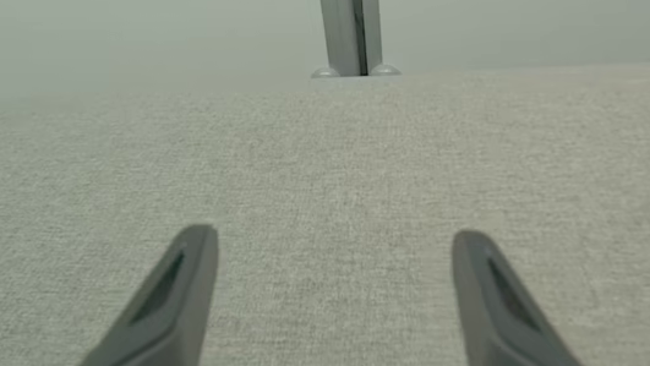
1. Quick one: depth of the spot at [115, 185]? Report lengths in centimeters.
roughly 30.9 cm
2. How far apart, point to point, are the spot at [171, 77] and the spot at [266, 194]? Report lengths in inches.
roughly 20.1 in
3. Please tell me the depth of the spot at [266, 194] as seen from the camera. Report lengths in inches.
roughly 11.2 in
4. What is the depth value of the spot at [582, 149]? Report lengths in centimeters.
roughly 28.8 cm
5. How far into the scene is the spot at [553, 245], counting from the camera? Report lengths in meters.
roughly 0.232 m
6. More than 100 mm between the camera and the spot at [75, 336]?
yes
